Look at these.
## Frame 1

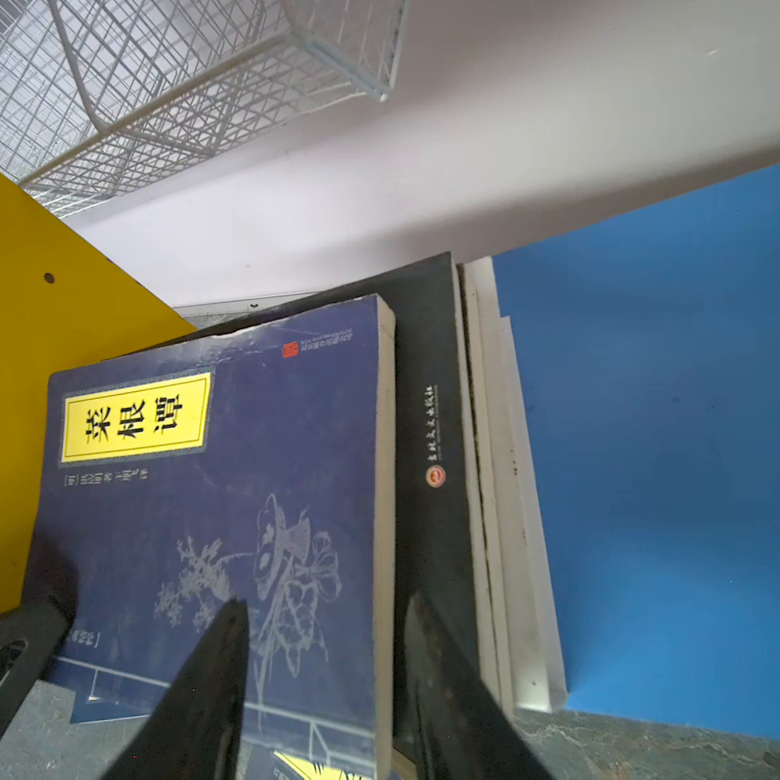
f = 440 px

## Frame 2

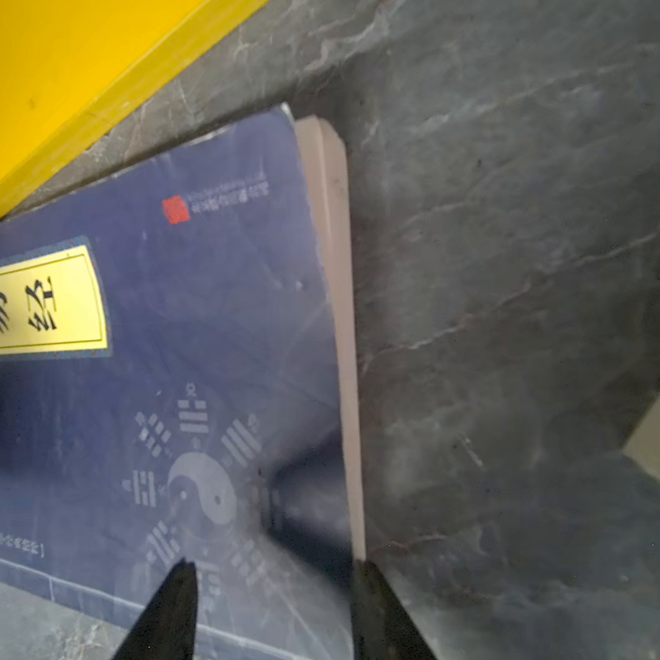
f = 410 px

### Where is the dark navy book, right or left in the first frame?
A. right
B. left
B

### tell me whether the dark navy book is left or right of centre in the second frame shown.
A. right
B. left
B

